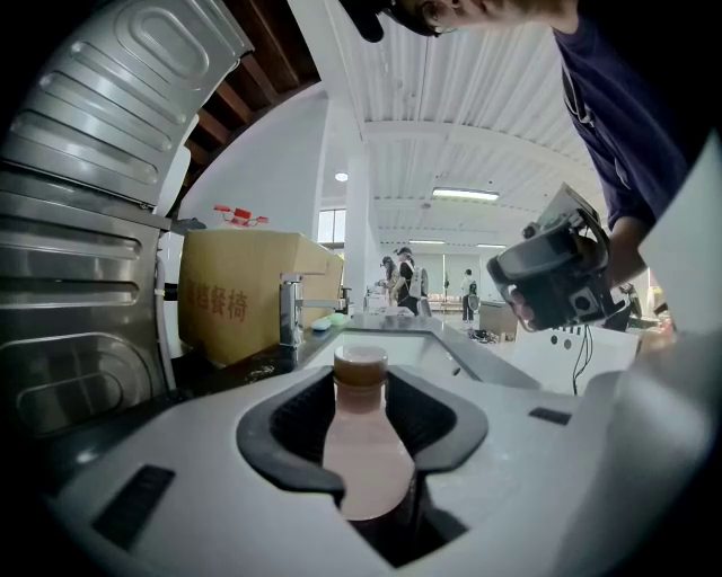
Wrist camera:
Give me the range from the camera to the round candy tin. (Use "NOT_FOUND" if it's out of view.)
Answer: NOT_FOUND
Looking at this photo, is the point at <320, 360> or the cardboard box farther from where the picture was taken? (Use "NOT_FOUND" if it's out of view.)
Answer: The cardboard box
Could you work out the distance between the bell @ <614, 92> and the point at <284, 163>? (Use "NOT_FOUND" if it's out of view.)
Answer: NOT_FOUND
Depth comparison between the point at <448, 365> and the point at <483, 367>: which is farther?
Answer: The point at <448, 365>
What distance separates the point at <346, 320> from the camera?
Answer: 67.9 centimetres
